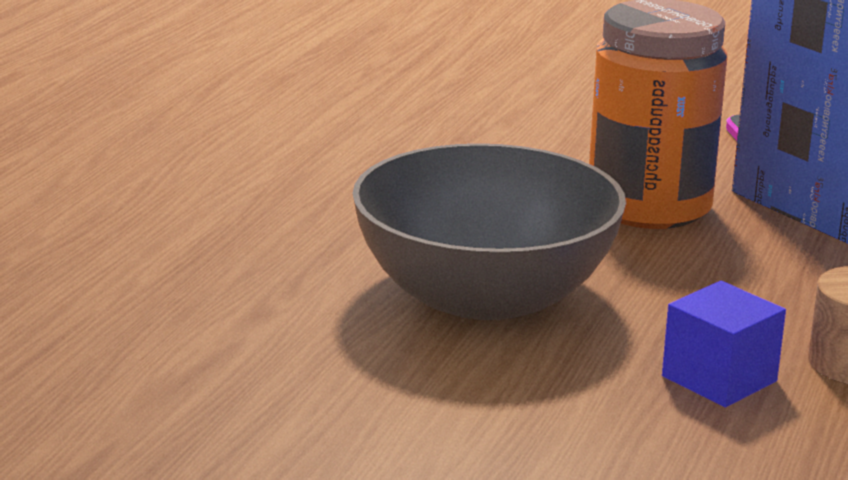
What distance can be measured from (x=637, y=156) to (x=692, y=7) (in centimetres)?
9.1

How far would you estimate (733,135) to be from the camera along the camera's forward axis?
1.074 meters

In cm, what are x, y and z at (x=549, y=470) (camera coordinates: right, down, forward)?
(5.3, 9.8, 71.9)

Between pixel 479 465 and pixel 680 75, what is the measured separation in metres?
0.282

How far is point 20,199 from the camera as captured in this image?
38.09 inches

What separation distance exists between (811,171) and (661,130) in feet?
0.306

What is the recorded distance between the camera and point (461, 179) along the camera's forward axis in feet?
2.978

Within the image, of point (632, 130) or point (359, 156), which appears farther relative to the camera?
point (359, 156)

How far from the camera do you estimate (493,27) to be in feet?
4.190

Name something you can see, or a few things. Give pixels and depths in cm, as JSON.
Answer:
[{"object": "jar", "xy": [659, 108], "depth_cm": 91.1}]

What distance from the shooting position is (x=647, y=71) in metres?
0.904

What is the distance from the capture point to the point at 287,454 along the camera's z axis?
0.726 meters

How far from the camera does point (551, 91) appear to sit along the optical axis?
1.150 metres

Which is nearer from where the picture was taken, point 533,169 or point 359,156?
point 533,169

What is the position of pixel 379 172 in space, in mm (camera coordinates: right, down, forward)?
(-23, -35, 877)

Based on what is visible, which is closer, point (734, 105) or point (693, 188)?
point (693, 188)

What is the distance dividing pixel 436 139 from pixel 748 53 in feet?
0.688

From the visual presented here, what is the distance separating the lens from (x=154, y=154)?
1033 mm
